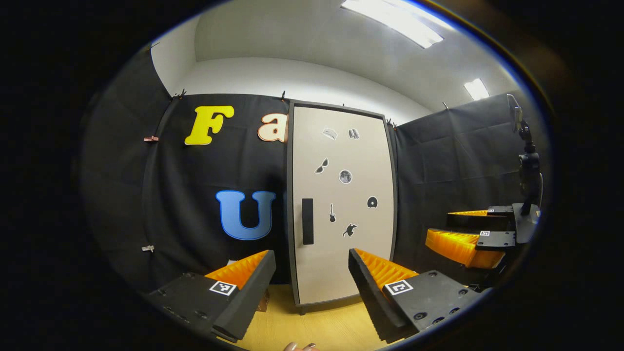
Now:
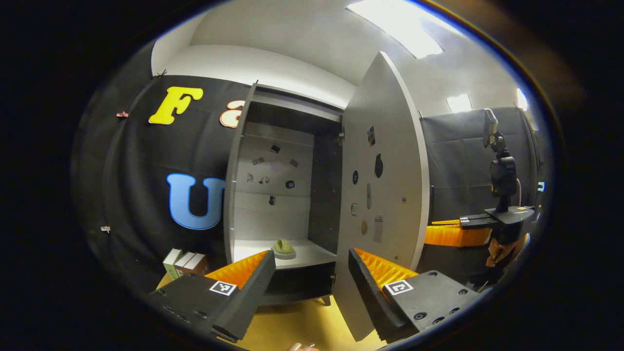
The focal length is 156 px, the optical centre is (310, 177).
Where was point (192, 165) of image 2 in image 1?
[239, 181]
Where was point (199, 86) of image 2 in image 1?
[227, 103]
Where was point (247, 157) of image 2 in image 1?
hidden
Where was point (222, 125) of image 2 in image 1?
[260, 139]
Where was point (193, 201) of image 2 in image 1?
[244, 214]
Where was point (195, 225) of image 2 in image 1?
[248, 236]
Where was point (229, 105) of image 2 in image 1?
[263, 119]
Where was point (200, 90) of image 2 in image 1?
[230, 108]
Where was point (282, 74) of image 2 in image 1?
[305, 82]
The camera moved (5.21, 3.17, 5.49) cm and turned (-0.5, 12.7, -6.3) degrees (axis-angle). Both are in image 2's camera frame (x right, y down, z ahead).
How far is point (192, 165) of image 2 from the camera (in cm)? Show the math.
In image 1: (239, 181)
Lens distortion: too large to triangulate
Depth ≈ 62.8 cm
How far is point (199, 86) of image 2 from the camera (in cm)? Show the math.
In image 1: (227, 103)
Lens distortion: too large to triangulate
Depth ≈ 63.8 cm
